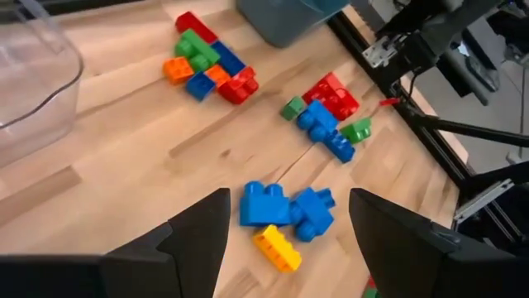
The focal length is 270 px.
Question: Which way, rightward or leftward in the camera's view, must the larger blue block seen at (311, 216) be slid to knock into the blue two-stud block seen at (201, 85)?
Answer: leftward

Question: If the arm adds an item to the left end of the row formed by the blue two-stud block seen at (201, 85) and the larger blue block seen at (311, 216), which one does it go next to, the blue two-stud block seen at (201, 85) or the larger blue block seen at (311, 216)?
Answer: the blue two-stud block

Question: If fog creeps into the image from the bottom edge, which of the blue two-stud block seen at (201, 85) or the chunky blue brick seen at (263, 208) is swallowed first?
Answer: the chunky blue brick

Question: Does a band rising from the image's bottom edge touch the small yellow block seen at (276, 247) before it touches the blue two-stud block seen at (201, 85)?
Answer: yes

